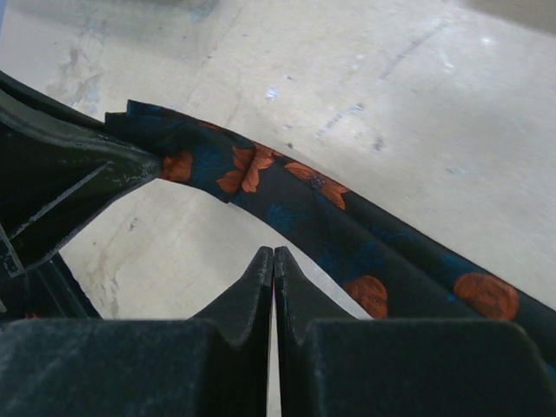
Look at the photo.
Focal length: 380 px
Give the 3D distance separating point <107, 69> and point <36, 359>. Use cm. About 33.0 cm.
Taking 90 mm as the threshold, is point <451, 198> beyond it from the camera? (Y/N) Y.
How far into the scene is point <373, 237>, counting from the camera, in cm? About 17.0 cm.
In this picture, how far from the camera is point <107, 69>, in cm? About 31.1 cm.
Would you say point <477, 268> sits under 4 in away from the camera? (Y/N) N.
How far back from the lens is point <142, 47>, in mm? About 284 mm.
